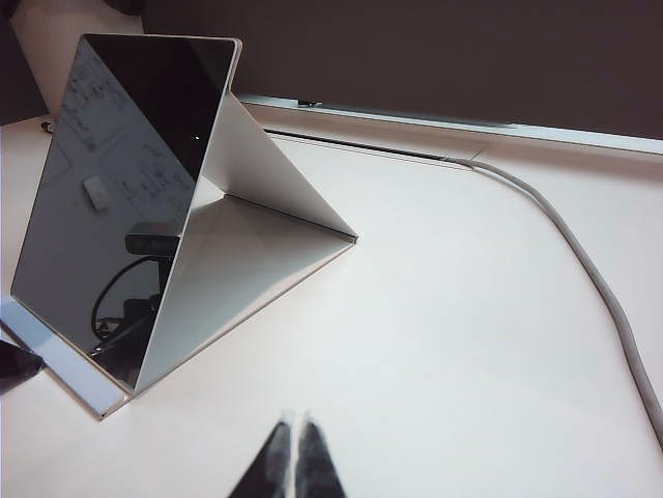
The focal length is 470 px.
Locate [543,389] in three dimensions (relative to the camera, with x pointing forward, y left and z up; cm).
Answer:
(28.9, -12.6, -8.7)

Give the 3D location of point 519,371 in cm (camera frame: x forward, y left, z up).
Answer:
(30.2, -11.6, -7.9)

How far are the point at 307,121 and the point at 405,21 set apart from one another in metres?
0.23

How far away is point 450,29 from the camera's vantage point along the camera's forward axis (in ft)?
2.20

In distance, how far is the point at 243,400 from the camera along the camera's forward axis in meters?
0.29

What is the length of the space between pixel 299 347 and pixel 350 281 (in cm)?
8.7

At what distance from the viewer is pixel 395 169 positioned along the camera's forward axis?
2.012 ft

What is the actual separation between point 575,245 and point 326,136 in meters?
0.44

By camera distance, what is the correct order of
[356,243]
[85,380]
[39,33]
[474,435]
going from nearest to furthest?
[474,435] → [85,380] → [356,243] → [39,33]

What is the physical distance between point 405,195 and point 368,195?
4.3cm

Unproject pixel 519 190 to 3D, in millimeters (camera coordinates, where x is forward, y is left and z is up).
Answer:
(537, -207, 65)

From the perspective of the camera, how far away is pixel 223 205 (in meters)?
0.54

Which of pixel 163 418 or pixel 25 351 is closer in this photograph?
pixel 163 418

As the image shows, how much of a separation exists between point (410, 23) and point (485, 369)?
56.8 centimetres

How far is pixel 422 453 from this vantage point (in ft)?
0.84

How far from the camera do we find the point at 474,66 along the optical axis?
676mm

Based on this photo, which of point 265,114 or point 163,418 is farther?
point 265,114

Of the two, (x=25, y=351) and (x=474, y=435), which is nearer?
(x=474, y=435)

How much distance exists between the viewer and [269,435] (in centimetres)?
27.1

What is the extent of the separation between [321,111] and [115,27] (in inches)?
15.05

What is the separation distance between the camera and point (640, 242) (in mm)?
427

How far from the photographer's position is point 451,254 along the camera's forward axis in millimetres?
428

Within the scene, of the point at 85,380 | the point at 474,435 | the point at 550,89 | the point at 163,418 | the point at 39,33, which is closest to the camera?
the point at 474,435
